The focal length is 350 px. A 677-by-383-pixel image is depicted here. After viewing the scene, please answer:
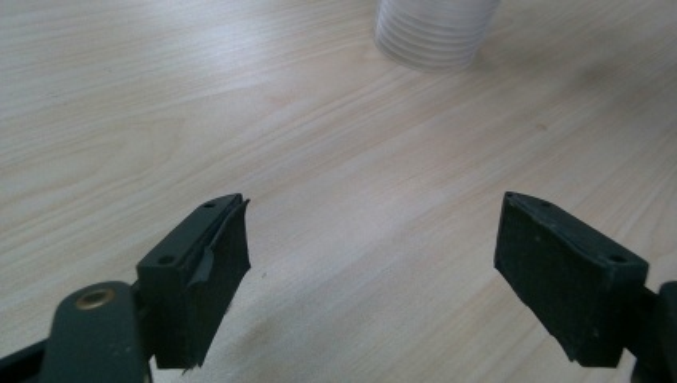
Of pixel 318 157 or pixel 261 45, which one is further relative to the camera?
pixel 261 45

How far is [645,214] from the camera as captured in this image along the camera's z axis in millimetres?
174

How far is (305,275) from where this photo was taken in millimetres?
137

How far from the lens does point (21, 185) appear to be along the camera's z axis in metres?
0.145

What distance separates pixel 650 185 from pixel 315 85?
190mm

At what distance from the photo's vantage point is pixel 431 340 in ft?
0.422

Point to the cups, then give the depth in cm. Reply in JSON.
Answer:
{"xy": [435, 31], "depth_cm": 19.6}

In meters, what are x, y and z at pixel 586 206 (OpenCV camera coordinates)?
(0.124, 0.007, 0.172)

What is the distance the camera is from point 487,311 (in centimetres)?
13.7

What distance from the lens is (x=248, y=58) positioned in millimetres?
206

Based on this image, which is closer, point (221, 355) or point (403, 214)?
point (221, 355)

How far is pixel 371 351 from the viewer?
4.89 inches

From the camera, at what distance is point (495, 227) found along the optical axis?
0.523 feet

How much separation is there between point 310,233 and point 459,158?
89mm

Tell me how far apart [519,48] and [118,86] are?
0.257 meters

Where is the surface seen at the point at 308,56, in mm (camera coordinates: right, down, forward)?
(-18, -83, 213)

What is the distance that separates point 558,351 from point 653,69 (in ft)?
0.784

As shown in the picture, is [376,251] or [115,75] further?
[115,75]
